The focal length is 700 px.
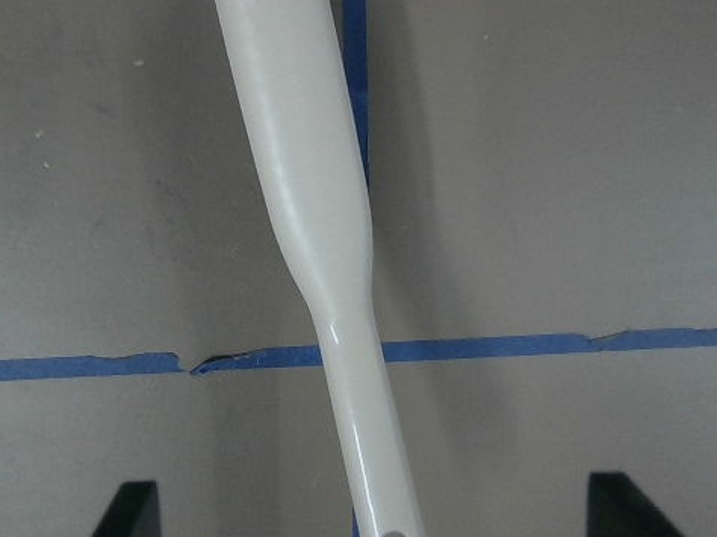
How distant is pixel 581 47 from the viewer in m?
0.361

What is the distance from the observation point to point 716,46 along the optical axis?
0.370 meters

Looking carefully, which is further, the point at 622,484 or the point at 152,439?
the point at 152,439

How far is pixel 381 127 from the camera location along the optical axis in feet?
1.161

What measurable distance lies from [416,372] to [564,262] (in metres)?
0.098

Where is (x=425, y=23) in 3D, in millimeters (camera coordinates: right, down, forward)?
(33, -122, 347)

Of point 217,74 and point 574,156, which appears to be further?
point 574,156

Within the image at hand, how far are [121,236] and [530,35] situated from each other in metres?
0.230

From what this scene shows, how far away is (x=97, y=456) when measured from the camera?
36.5cm

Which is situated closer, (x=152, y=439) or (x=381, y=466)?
(x=381, y=466)

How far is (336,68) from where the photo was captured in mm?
297

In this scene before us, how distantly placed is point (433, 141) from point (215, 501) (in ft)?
0.732

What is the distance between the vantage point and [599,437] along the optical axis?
1.321ft

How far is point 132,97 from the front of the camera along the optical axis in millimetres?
335

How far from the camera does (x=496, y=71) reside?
35.7 cm

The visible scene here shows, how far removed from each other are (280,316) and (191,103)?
0.117m

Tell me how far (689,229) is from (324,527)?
25.5cm

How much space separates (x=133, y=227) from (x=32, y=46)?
99 millimetres

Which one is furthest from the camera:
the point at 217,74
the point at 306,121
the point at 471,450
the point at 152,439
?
the point at 471,450

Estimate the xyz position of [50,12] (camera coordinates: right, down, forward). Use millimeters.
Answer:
(-147, -122, 323)

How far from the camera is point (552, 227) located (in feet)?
1.235

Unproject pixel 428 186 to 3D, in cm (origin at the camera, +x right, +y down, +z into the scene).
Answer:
(3.6, -4.2, 36.3)

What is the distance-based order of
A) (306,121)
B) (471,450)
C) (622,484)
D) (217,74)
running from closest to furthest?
(622,484)
(306,121)
(217,74)
(471,450)
